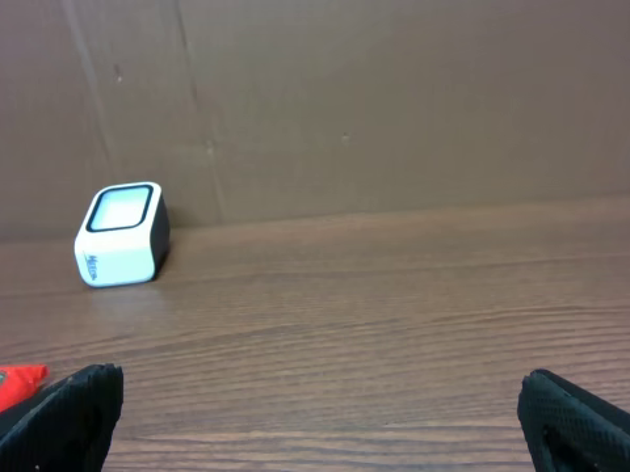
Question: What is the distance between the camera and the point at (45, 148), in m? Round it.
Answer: 0.61 m

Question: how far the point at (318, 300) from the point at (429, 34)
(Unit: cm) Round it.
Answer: 36 cm

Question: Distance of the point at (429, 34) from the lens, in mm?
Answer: 534 mm

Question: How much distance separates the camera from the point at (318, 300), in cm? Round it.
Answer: 45 cm

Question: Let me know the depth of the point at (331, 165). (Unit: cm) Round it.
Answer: 61 cm

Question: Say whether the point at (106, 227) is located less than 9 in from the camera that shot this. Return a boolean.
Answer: false

